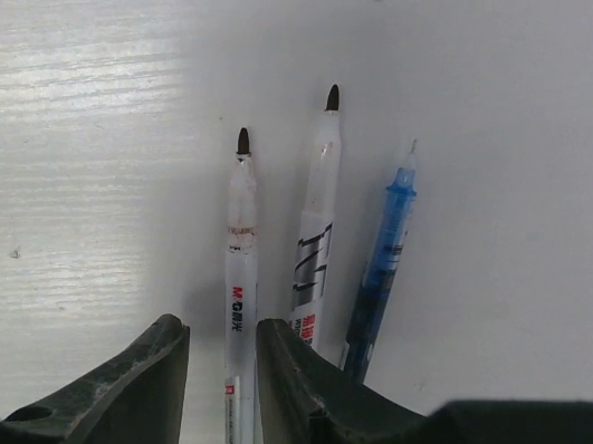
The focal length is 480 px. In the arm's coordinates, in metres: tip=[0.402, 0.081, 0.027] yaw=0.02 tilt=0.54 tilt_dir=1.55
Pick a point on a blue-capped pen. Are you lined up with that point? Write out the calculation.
Blue-capped pen: at (401, 194)
Spot straight below the gripper: (220, 314)
Error right in the picture: about 0.053 m
Error up in the picture: about 0.040 m
Picture right, in the arm's axes = (cos(yaw), sin(yaw)) = (cos(0.02), sin(0.02)) = (1.000, 0.020)
Picture up, in the arm's axes = (-sin(yaw), cos(yaw)) = (-0.020, 1.000)
Move = error right * picture right + error up * picture up = 0.053 * (1.000, 0.020) + 0.040 * (-0.020, 1.000) = (0.052, 0.041) m
New position = tip + move = (0.402, 0.081) + (0.052, 0.041) = (0.454, 0.122) m
Length of the move = sqrt(0.052^2 + 0.041^2) = 0.066 m
Lined up (within 0.02 m)? 0.066 >= 0.02, so no
